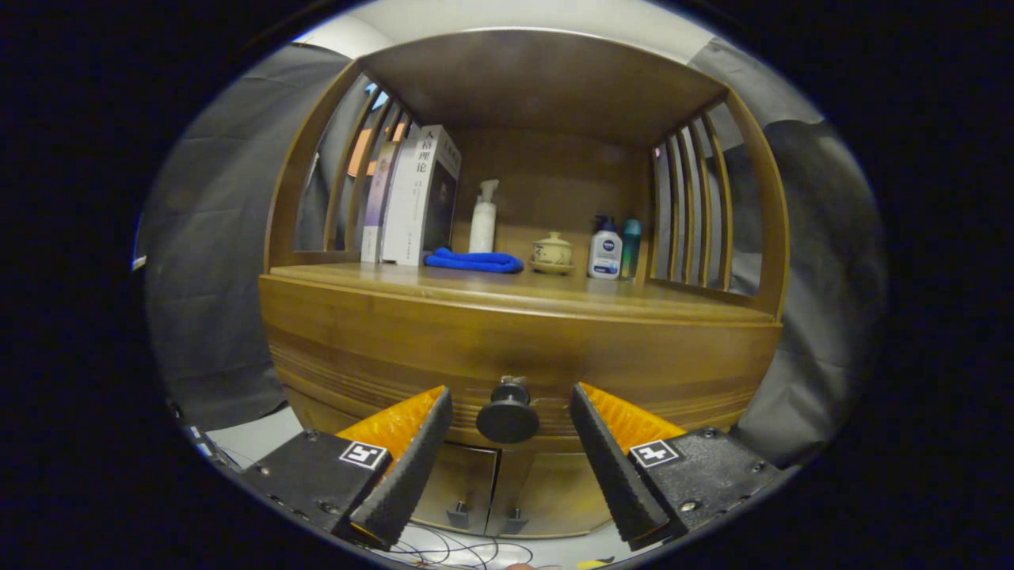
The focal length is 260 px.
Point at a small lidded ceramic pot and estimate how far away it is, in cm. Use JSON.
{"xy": [552, 251], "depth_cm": 42.6}
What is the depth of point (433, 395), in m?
0.132
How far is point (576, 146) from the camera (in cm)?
46.3
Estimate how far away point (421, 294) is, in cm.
16.7
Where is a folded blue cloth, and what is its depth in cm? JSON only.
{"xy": [474, 260], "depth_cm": 36.6}
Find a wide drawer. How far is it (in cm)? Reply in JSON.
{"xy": [515, 348], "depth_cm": 16.3}
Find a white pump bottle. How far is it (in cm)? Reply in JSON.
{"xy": [483, 218], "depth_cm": 45.4}
